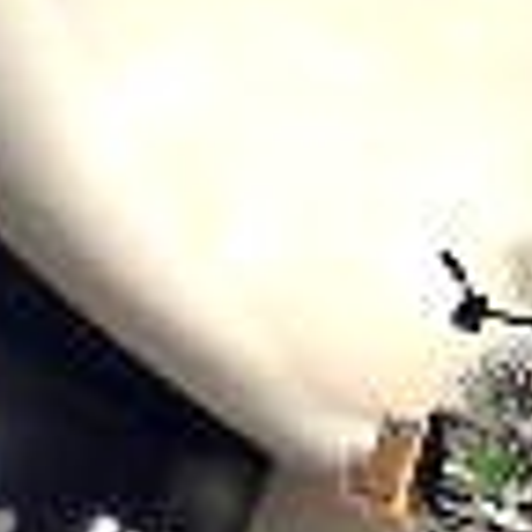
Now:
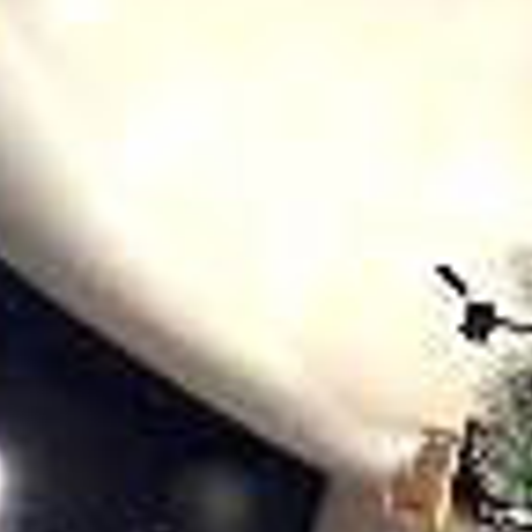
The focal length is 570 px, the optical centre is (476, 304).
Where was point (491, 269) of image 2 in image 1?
[496, 259]
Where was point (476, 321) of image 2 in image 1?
[470, 310]
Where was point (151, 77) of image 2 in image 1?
[168, 25]
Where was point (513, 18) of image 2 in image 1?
out of view
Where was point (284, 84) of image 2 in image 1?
[312, 49]
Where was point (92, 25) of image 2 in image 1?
out of view
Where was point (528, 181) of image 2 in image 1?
out of view
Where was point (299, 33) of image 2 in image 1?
out of view
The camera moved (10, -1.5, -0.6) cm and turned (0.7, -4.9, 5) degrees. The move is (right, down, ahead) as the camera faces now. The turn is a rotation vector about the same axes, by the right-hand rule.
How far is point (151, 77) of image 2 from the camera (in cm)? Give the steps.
Same point in image 1: (168, 25)
Lens distortion: too large to triangulate
Depth by eye ≈ 98.4 cm
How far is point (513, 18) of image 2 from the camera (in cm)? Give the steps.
Same point in image 1: out of view, so can't triangulate
Depth by eye ≈ 72.2 cm
